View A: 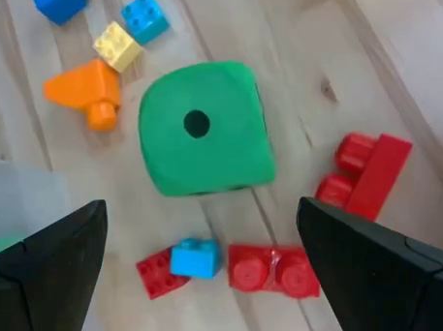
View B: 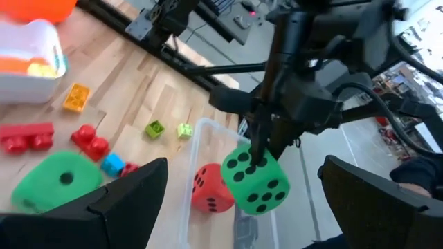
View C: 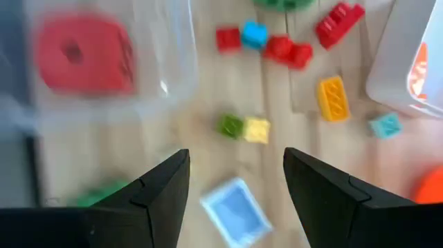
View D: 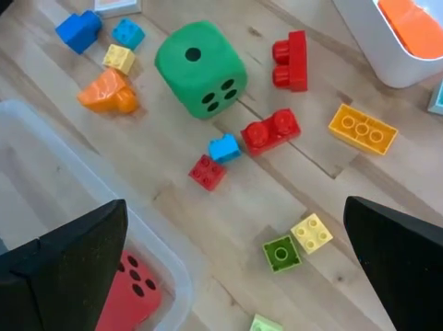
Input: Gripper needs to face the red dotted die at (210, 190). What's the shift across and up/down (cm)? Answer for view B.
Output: 3.6 to the left, 21.5 down
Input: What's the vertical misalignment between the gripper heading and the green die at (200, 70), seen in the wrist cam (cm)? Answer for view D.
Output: 3.8 up
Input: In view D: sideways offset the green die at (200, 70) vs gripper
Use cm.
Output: 2.6 to the left
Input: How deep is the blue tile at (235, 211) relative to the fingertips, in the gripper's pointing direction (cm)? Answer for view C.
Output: 16.3
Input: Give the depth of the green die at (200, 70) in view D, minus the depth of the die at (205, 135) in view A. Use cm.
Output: 12.4
